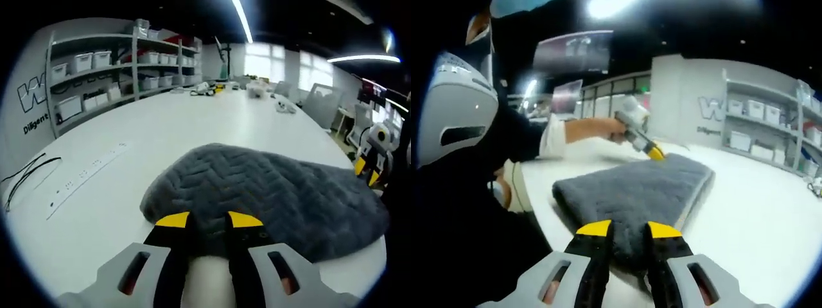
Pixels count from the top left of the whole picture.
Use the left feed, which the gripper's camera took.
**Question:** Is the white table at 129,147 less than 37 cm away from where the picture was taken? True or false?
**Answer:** True

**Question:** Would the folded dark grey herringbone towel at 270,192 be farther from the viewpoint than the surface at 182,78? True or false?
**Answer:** False

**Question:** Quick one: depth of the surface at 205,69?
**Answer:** Maybe 516.1 cm.

